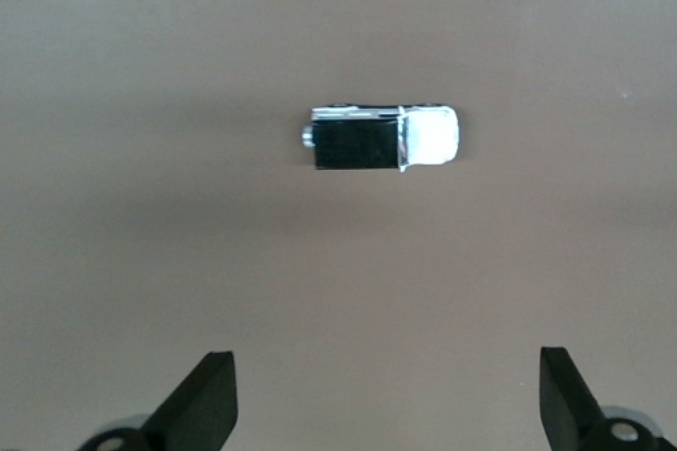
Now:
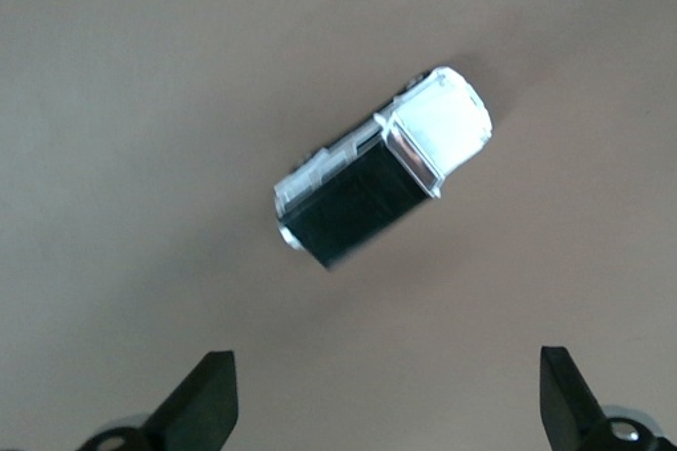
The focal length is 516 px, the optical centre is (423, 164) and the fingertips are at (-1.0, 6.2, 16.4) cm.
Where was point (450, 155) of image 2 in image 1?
[421, 156]
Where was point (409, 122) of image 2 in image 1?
[413, 122]
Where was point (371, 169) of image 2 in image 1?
[381, 130]
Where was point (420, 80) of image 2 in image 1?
[434, 105]
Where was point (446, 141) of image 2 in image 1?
[424, 147]
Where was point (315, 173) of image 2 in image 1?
[346, 113]
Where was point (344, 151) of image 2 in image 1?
[370, 113]
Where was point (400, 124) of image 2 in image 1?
[408, 119]
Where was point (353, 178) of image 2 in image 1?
[367, 128]
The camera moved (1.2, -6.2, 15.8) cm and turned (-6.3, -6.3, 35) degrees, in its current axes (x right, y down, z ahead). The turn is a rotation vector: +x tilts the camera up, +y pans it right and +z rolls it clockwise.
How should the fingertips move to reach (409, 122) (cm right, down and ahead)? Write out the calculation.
In image 1: (413, 122)
Lens distortion: small
Without the rotation = (413, 122) rotated by (6.3, 6.3, -35) degrees = (427, 64)
Parallax in y = 64 - 122 = -58 px
Pixels from centre = 64 - 164 = -100 px
Depth = (focal length · move down - pixels from centre · move ahead) / parallax = (516 · (-6.2) - (-100) · 15.8) / (-58) = (-3199.2 - (-1580)) / (-58) = -1619.2 / (-58) = 27.9 cm
Right of the camera = (x - centre x) · depth / focal length = (409 - 423) · 27.9 / 516 = -0.8 cm
Down from the camera = (y - centre y) · depth / focal length = (122 - 164) · 27.9 / 516 = -2.3 cm
From the fingertips = (right, down, depth) - fingertips = (-0.8, -2.3, 27.9) - (-1.0, 6.2, 16.4) = (0.2, -8.5, 11.5) cm
Is that point where the fingertips would close? no
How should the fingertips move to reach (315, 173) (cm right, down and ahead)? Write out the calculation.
In image 1: (346, 113)
Lens distortion: small
Without the rotation = (346, 113) rotated by (6.3, 6.3, -35) degrees = (367, 96)
Parallax in y = 96 - 173 = -77 px
Pixels from centre = 96 - 164 = -68 px
Depth = (focal length · move down - pixels from centre · move ahead) / parallax = (516 · (-6.2) - (-68) · 15.8) / (-77) = (-3199.2 - (-1074.4)) / (-77) = -2124.8 / (-77) = 27.6 cm
Right of the camera = (x - centre x) · depth / focal length = (315 - 423) · 27.6 / 516 = -5.8 cm
Down from the camera = (y - centre y) · depth / focal length = (173 - 164) · 27.6 / 516 = 0.5 cm
From the fingertips = (right, down, depth) - fingertips = (-5.8, 0.5, 27.6) - (-1.0, 6.2, 16.4) = (-4.8, -5.7, 11.2) cm
Is that point where the fingertips would close? no
